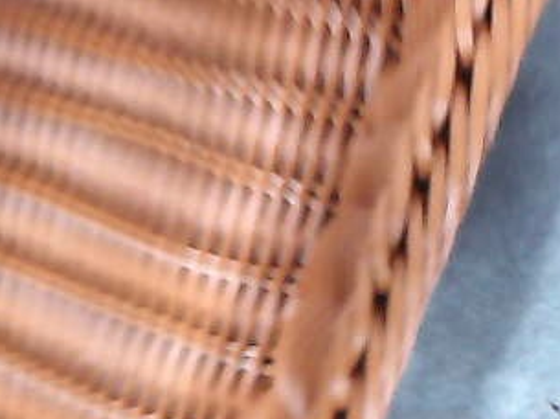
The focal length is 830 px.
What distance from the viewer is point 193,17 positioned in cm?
21.8

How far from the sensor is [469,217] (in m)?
0.198

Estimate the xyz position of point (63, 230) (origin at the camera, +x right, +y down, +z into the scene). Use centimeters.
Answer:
(-5.8, 0.6, 22.2)

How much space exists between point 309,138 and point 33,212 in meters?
0.078

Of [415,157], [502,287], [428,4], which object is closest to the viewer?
[415,157]

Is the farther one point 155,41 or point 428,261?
point 155,41

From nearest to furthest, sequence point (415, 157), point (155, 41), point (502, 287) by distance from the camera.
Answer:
point (415, 157) < point (502, 287) < point (155, 41)

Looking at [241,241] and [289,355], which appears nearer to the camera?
[289,355]

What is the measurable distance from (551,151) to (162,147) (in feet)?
0.318

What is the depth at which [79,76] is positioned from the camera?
8.90 inches

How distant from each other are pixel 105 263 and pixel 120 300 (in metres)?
0.011

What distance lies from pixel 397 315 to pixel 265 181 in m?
0.076

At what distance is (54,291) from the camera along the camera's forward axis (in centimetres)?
22.1

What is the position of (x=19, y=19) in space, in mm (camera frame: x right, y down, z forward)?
(-72, -53, 233)

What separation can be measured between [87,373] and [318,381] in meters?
0.091

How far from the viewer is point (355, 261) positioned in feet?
0.481

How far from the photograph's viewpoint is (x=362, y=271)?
14.5 cm

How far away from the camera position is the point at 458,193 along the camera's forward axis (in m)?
0.145

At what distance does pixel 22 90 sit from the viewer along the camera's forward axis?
0.756 ft

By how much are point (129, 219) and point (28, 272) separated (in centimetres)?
3.2

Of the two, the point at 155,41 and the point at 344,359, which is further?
the point at 155,41

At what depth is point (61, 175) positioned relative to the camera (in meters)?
0.225

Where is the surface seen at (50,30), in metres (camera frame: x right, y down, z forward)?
(-0.063, -0.049, 0.230)
